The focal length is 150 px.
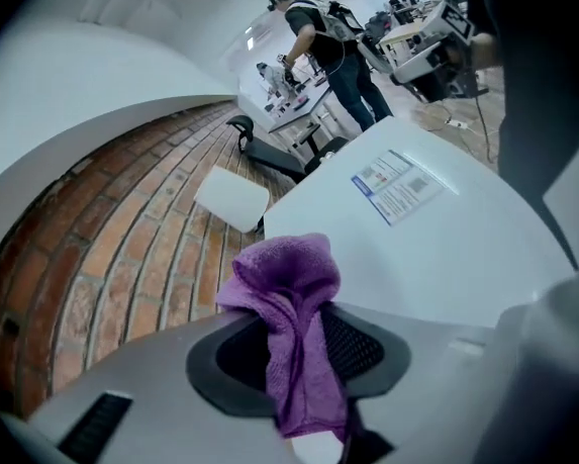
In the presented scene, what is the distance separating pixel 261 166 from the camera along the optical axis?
1.071 meters

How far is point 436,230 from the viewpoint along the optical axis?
101 millimetres

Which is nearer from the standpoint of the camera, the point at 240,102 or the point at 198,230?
the point at 198,230

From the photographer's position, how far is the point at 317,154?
1.265m

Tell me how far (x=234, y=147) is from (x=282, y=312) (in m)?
1.097

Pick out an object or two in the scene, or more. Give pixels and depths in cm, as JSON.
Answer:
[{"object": "purple cloth", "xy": [293, 323], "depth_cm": 9.0}]

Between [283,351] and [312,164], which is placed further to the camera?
[312,164]

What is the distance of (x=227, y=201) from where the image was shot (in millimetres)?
371

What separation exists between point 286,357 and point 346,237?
12.8 centimetres

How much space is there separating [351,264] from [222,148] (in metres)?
0.933

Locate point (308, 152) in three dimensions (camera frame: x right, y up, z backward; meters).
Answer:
(0.294, 1.235, -2.184)

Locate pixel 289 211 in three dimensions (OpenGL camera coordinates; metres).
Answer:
(0.000, 0.034, -0.255)

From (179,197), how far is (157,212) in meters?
0.095

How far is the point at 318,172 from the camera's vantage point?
0.244m

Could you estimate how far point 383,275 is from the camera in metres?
0.122

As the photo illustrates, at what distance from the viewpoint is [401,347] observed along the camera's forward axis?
4.4 cm

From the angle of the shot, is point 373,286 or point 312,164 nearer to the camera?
point 373,286

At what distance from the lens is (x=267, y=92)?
2518 millimetres
